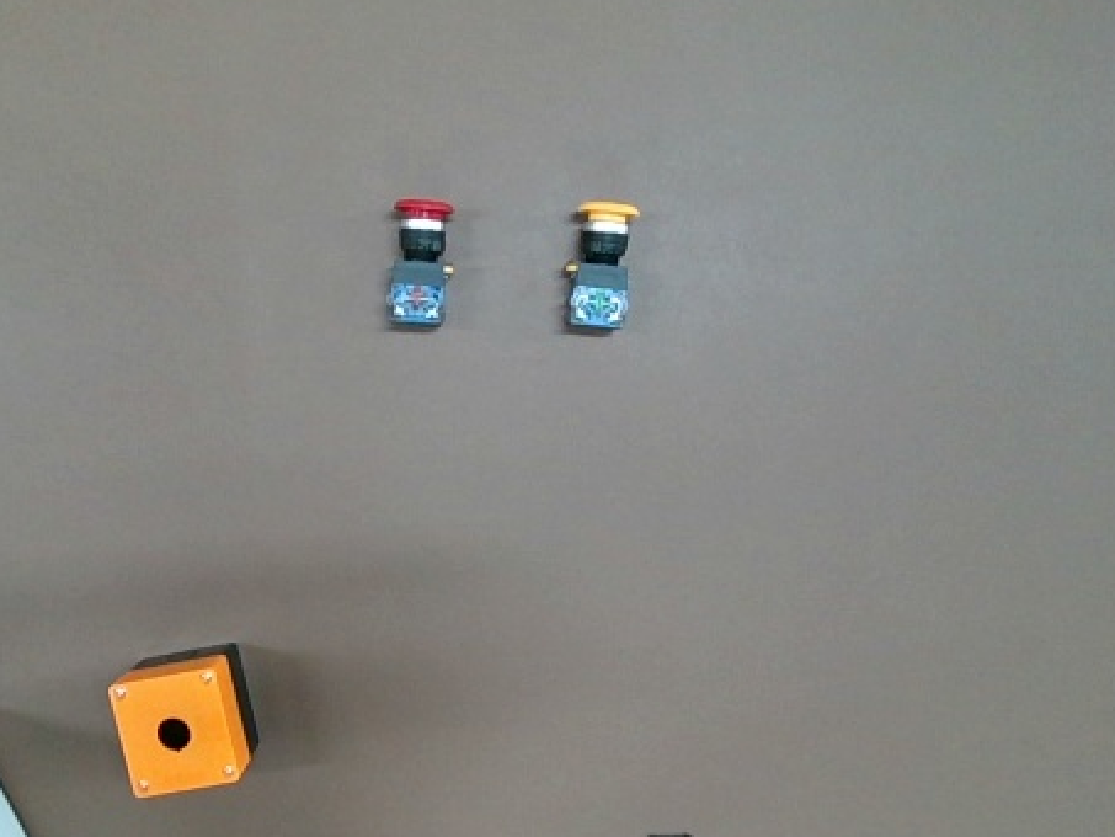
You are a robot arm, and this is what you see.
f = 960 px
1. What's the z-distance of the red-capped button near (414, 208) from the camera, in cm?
59.6
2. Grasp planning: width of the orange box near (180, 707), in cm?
8.7
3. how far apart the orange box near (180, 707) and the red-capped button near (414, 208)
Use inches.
13.8
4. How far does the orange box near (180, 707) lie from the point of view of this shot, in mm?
611
